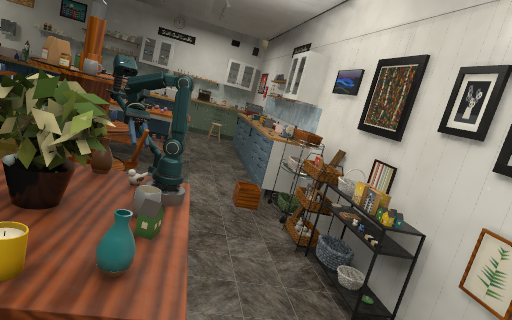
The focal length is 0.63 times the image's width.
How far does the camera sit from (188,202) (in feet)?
4.150

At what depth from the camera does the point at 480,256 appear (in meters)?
1.932

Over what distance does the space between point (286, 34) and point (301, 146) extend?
3.929m

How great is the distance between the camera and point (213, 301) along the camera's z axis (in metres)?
2.241

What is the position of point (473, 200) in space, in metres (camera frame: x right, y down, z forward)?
(1.370, 0.255, 2.069)

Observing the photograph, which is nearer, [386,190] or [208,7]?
[386,190]

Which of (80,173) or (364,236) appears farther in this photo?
(364,236)

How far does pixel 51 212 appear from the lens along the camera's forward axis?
0.922m

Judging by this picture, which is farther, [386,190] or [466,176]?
[386,190]

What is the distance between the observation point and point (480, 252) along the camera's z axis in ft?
6.357

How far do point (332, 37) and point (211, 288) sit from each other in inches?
156.95

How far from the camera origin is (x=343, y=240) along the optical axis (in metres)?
3.426

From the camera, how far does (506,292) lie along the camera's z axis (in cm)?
175.1

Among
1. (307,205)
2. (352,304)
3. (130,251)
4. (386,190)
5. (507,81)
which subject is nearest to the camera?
(130,251)

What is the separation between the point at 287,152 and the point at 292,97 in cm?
90.8

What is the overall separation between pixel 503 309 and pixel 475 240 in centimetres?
39.7

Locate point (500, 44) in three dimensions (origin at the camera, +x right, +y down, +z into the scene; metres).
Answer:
(1.575, -0.744, 2.116)

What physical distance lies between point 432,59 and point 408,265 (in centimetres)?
166.5

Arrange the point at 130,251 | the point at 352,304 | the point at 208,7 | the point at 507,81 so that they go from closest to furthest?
the point at 130,251
the point at 507,81
the point at 352,304
the point at 208,7

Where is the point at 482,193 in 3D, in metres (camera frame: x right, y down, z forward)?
(1.393, 0.206, 2.020)

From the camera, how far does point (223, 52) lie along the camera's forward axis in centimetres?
930.0

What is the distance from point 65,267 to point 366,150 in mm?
3087

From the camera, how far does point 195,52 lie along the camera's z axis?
916.4 centimetres
